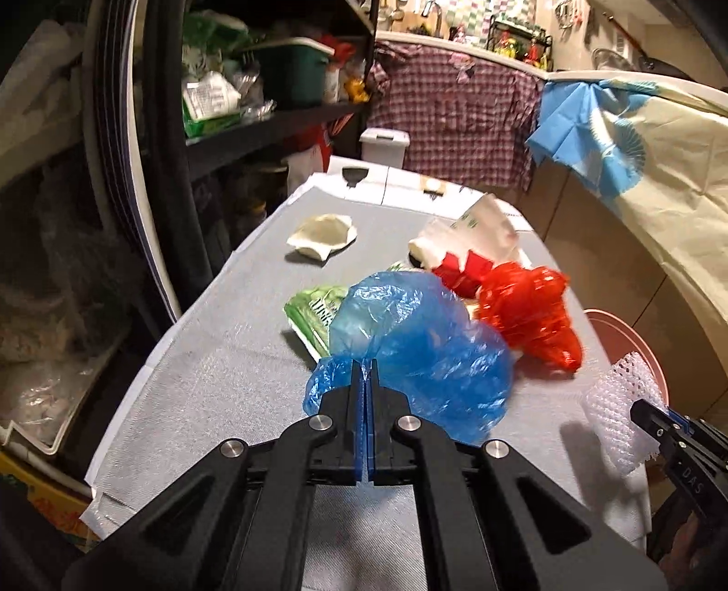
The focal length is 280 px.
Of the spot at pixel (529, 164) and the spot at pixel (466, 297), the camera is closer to the spot at pixel (466, 297).
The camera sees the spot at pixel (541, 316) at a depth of 19.5 cm.
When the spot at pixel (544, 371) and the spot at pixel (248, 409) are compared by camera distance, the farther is the spot at pixel (544, 371).
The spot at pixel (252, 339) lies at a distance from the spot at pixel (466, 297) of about 20.3 cm.
